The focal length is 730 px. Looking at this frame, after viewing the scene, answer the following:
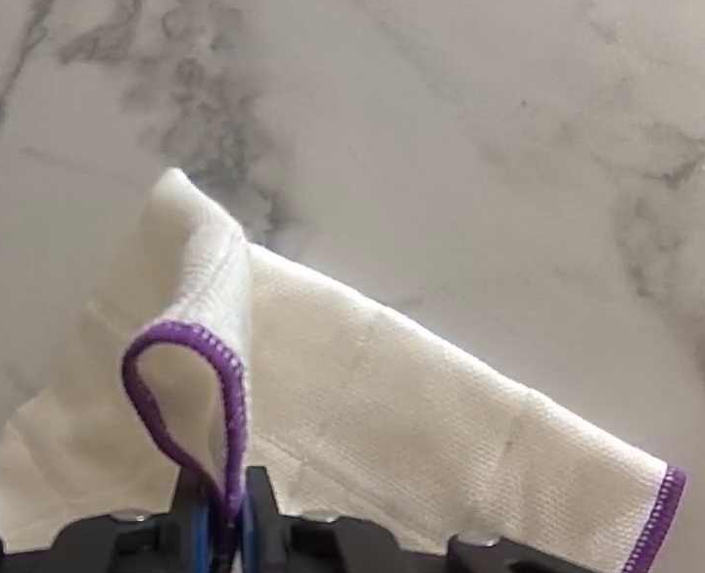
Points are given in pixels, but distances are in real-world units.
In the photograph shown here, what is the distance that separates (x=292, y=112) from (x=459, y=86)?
0.06 m

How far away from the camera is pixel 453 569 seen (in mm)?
85

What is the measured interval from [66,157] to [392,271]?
124mm

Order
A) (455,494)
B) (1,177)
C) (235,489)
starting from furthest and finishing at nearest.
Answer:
(1,177) > (455,494) > (235,489)

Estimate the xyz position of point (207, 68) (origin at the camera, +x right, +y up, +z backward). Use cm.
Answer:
(-5.0, 7.8, -24.7)

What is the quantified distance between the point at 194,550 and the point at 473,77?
181 millimetres

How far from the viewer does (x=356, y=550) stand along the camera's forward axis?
8.7 cm

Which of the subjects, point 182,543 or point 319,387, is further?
point 319,387

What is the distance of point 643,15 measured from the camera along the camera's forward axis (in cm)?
23.0

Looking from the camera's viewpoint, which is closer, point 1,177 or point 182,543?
point 182,543

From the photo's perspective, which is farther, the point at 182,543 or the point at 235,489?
the point at 235,489

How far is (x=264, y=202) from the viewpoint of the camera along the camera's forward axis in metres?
0.22

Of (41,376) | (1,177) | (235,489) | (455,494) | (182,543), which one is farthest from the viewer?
(1,177)

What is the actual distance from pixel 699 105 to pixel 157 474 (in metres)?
0.20

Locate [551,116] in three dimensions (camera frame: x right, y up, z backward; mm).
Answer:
(64, 53, -219)

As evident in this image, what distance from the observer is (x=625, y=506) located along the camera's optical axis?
170 millimetres

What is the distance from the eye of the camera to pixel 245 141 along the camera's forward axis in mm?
232

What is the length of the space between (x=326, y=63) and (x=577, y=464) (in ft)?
0.49

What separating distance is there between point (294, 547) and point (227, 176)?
0.498 ft

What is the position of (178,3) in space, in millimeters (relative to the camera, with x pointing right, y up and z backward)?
(-64, 110, -262)

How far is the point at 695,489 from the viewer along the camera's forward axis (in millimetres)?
172

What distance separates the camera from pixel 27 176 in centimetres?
24.0

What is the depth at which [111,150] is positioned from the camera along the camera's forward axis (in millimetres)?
239
